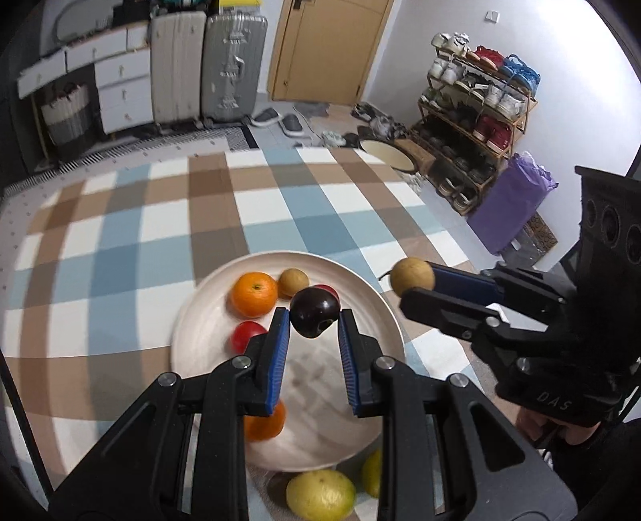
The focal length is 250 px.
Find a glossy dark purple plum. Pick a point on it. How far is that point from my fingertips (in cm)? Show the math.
Where the fingertips would meet: at (312, 315), depth ≈ 13.1 cm
Glossy dark purple plum: at (315, 311), depth ≈ 11.7 cm
Ahead = object depth − fingertip depth = 11.7 − 13.1 = -1.4 cm
Right of the fingertips ≈ 0.1 cm
Down from the fingertips ≈ -0.6 cm
Distance = √(ahead² + right² + down²) = √((-1.4)² + 0.1² + (-0.6)²) = 1.5 cm
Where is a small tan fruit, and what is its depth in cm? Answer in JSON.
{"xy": [293, 281], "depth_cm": 22.6}
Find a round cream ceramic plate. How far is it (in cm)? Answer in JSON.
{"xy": [381, 320], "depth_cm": 22.9}
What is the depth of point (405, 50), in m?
1.520
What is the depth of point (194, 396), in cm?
6.3
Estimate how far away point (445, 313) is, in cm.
10.3
